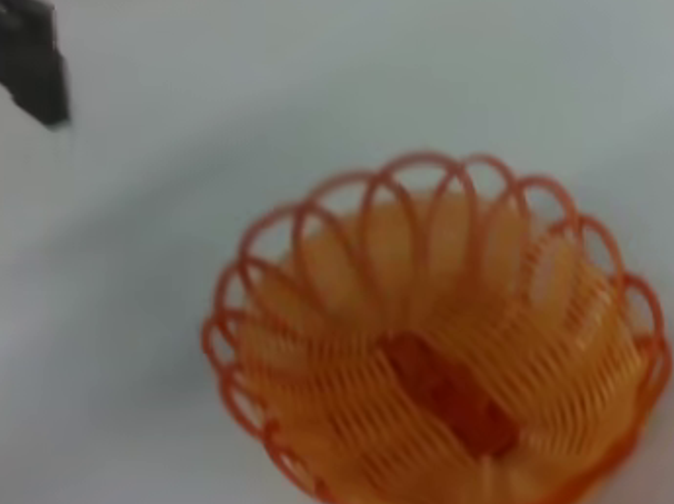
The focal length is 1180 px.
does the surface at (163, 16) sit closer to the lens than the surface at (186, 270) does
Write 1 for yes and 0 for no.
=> 0
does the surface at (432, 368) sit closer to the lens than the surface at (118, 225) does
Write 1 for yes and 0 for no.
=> 1
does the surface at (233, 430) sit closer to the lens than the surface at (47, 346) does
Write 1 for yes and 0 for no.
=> 1
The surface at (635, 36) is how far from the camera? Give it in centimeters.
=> 52.0 centimeters
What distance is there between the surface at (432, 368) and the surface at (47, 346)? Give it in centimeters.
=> 18.2 centimeters
